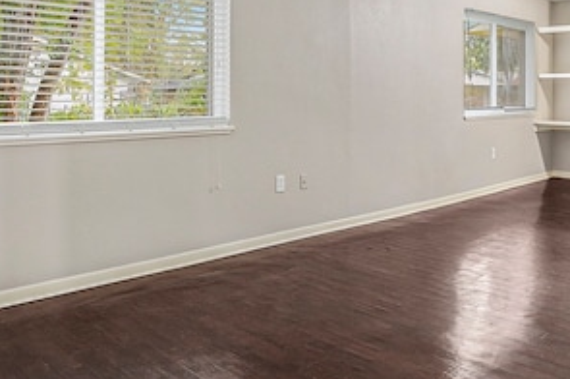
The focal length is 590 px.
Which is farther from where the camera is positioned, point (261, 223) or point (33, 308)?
point (261, 223)

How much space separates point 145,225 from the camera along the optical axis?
4.13 metres

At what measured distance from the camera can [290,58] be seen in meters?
4.75

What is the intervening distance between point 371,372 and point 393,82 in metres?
3.58

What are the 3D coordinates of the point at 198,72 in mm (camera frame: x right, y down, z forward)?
(-622, -863, 4318)

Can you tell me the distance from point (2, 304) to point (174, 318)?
1018mm

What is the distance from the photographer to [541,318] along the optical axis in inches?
124

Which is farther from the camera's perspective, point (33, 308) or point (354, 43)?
point (354, 43)

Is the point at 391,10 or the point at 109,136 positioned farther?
the point at 391,10

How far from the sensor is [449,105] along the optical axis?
20.9 feet

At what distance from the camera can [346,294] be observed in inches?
143

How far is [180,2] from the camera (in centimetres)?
412

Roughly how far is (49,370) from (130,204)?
1.43m

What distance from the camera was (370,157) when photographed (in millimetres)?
5525

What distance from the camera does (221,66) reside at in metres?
4.39

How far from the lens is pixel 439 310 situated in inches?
131

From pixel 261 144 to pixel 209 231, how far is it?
0.77 m

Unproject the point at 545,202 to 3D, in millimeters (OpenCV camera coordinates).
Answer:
(2904, 129, 6445)

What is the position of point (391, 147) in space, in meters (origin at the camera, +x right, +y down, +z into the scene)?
(1.05, -0.42, 5.73)

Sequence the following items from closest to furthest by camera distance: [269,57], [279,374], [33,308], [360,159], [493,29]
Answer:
[279,374] < [33,308] < [269,57] < [360,159] < [493,29]

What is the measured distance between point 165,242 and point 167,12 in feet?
5.17

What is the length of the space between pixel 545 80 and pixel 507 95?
87 cm

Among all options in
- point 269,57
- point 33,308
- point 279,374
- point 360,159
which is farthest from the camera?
point 360,159
